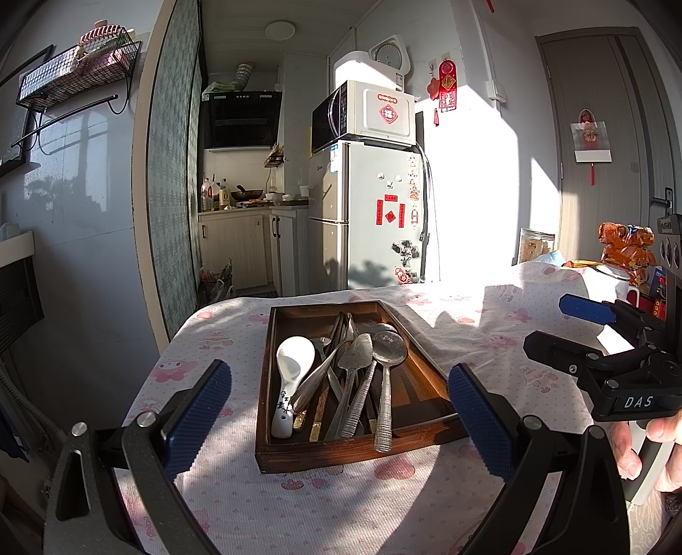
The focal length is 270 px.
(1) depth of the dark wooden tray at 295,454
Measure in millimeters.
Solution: 156mm
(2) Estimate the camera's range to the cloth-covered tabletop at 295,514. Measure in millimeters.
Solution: 126mm
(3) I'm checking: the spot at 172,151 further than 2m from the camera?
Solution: nope
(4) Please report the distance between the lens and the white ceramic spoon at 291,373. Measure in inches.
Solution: 10.3in
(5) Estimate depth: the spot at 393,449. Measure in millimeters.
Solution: 173mm
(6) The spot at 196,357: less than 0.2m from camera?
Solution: nope
